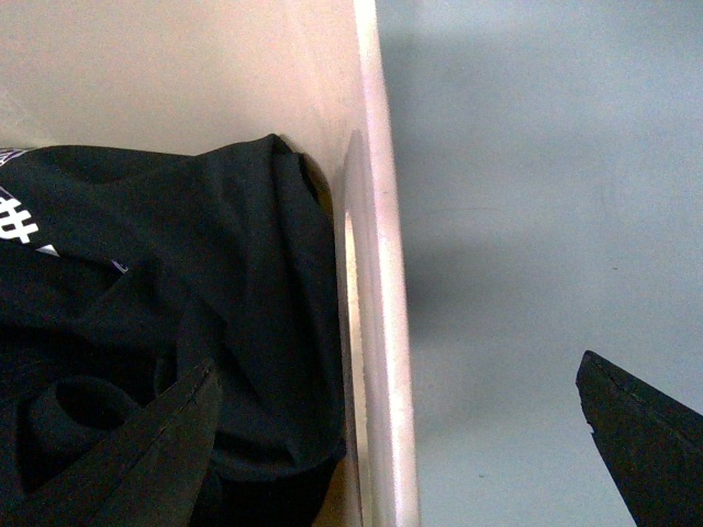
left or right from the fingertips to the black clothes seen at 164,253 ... left
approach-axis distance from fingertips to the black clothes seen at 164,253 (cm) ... 10.3
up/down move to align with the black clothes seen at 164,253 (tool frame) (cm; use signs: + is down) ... 2.5
